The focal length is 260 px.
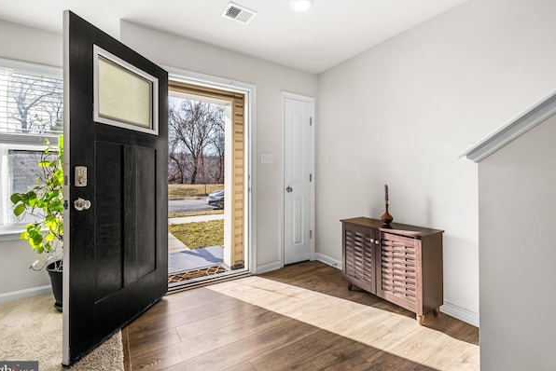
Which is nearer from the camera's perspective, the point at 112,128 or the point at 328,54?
the point at 112,128

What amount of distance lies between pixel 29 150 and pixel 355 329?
3.31 m

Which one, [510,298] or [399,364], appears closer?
[510,298]

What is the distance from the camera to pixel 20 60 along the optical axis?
2400 millimetres

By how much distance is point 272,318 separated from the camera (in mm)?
2135

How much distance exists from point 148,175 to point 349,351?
2.00 m

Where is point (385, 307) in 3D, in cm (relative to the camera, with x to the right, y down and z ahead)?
(93, 105, 233)

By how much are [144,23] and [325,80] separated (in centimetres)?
214

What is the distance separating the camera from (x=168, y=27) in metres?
2.42

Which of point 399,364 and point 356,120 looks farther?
point 356,120

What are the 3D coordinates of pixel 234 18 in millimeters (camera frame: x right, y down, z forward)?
(-382, -1465, 2289)

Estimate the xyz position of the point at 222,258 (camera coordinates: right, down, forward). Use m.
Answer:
(-0.78, 1.02, 3.68)

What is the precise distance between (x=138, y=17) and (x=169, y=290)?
2524 millimetres

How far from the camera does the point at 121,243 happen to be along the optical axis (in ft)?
6.33

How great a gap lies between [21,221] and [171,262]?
1604 millimetres

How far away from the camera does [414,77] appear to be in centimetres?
247

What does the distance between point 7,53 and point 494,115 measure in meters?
4.13

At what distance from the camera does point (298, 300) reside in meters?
2.44

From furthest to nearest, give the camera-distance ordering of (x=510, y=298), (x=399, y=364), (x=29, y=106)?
1. (x=29, y=106)
2. (x=399, y=364)
3. (x=510, y=298)

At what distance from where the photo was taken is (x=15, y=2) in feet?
6.80

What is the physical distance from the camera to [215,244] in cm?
436

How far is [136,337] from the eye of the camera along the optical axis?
184 centimetres

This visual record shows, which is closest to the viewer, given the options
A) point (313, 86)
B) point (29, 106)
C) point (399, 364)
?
point (399, 364)
